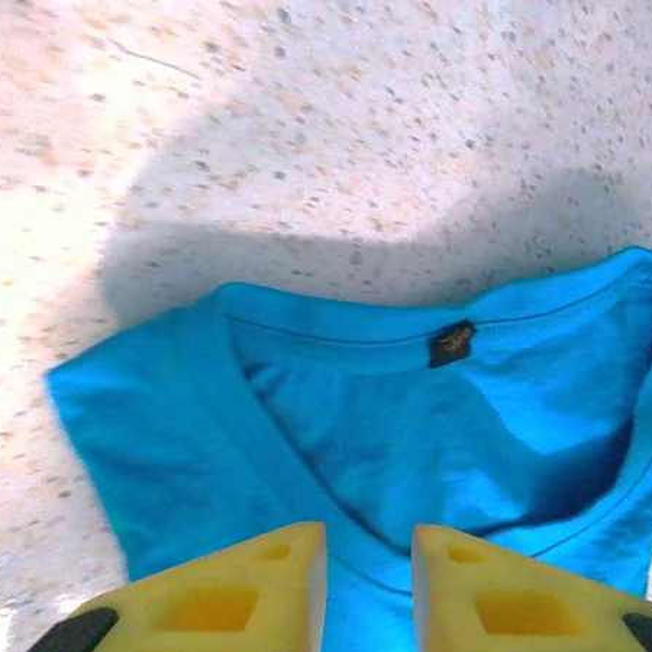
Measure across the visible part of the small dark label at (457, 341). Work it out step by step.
Physical size ≈ 1.7 cm
Edges: (430, 356), (474, 333)
Size in pixels = √((474 − 430)² + (356 − 333)²) = 50 px
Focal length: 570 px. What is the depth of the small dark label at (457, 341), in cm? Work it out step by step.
Distance = focal length × physical size ÷ size in pixels = 570 × 1.7 ÷ 50 = 19.4 cm
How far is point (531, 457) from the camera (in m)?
0.210
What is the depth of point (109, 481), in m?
0.166
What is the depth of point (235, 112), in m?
0.185
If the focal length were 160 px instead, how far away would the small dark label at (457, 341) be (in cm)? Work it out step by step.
Distance = focal length × physical size ÷ size in pixels = 160 × 1.7 ÷ 50 = 5.4 cm
